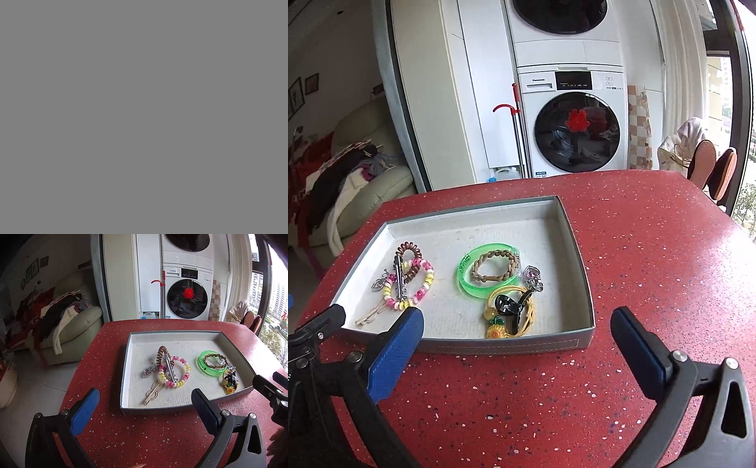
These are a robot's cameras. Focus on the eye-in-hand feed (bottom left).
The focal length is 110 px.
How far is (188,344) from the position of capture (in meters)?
0.299

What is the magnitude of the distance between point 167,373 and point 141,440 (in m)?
0.135

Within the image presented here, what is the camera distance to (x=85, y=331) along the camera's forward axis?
779 millimetres

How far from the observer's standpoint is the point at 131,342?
0.962ft

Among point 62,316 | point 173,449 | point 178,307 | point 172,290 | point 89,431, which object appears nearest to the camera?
point 173,449

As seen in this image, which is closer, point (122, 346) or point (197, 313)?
point (122, 346)

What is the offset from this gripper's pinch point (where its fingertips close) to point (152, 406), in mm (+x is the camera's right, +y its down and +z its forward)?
(13, 49, 42)

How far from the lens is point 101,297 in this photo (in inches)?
35.28

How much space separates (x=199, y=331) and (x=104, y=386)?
0.293 metres

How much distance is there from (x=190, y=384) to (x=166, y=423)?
0.088m

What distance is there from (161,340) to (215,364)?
0.530ft

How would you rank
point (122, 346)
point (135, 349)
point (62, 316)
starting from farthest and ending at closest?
1. point (62, 316)
2. point (122, 346)
3. point (135, 349)

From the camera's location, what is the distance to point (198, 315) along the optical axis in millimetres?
1193

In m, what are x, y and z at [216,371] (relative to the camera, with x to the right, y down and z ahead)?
(0.149, 0.032, 0.200)

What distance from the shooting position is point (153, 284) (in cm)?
104.7

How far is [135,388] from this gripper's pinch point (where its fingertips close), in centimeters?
8.0

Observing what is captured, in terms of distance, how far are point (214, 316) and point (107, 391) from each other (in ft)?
5.045

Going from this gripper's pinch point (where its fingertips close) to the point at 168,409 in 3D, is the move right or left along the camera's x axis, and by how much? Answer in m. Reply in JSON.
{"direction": "right", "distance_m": 0.033}

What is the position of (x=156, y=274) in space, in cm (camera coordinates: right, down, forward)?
(12.7, -88.9, 96.4)

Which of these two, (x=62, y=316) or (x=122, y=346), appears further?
(x=62, y=316)

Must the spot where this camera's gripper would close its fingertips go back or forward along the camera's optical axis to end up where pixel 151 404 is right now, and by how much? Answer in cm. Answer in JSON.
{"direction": "forward", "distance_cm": 4.7}

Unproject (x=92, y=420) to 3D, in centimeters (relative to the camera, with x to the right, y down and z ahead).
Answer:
(-9.2, 11.3, 15.8)

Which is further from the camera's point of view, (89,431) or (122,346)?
(122,346)

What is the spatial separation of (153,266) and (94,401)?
4.259 feet

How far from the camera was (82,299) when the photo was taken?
933 millimetres

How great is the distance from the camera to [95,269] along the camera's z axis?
0.701 metres

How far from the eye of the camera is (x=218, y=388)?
0.604 ft
